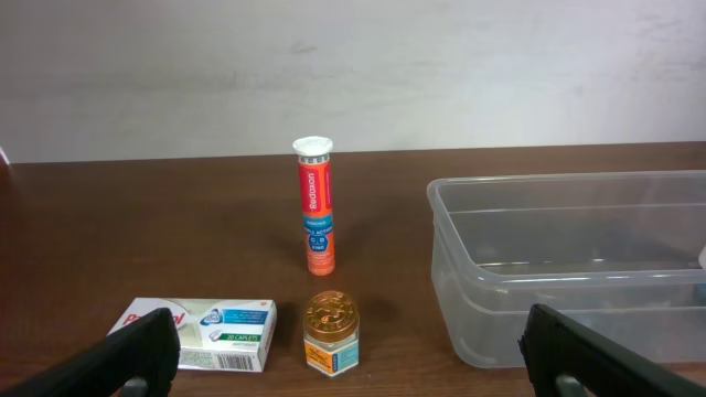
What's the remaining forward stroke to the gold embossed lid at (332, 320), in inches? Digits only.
4.4
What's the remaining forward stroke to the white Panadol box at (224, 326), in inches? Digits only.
5.0
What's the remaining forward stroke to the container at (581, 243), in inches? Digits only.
9.0
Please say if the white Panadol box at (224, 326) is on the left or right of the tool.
left
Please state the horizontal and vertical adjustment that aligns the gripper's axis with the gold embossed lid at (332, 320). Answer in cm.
left 1.4, down 11.0
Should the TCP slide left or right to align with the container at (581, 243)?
right
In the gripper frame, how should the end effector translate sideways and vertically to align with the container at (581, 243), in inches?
right 8.9, down 4.8
